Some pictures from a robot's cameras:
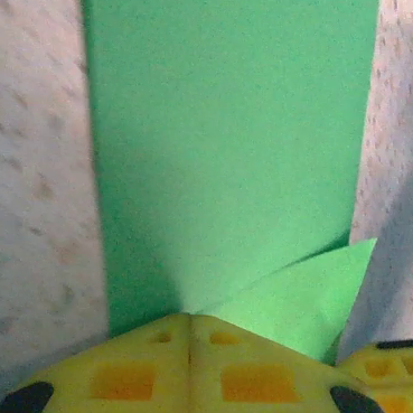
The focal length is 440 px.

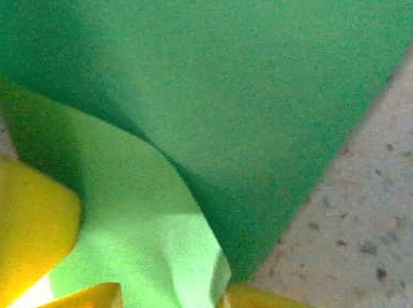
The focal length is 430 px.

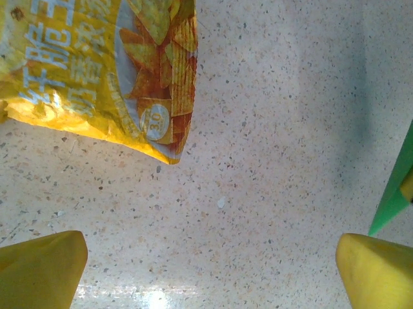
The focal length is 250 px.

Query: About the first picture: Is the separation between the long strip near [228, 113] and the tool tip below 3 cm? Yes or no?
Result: No.
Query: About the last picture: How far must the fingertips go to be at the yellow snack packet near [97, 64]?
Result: 9 cm.
